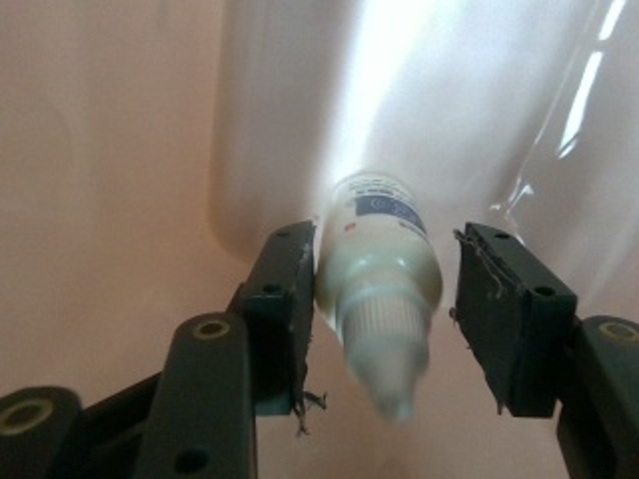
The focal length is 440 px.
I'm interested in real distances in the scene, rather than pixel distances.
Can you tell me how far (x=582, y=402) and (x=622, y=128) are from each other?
9.9 cm

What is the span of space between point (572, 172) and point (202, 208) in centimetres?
12.4

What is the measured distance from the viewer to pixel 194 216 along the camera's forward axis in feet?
0.516

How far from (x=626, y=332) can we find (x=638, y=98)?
91 mm

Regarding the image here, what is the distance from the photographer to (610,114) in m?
0.123

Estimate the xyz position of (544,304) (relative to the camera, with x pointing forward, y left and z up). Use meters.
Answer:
(0.068, -0.036, -0.010)

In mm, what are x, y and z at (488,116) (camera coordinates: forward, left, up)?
(128, -51, 37)

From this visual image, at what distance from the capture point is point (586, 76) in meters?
0.120

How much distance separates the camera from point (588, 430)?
61 mm

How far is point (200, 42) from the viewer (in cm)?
12.8

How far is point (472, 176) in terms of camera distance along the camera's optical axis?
0.451ft

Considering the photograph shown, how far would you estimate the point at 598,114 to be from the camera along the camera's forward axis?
12.4cm

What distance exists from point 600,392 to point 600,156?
10.0 cm

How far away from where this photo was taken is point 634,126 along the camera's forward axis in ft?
0.406

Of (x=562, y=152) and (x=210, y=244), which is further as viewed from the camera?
(x=210, y=244)

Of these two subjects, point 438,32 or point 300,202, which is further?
point 300,202

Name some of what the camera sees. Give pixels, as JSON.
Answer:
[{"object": "small white dropper bottle", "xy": [380, 270]}]
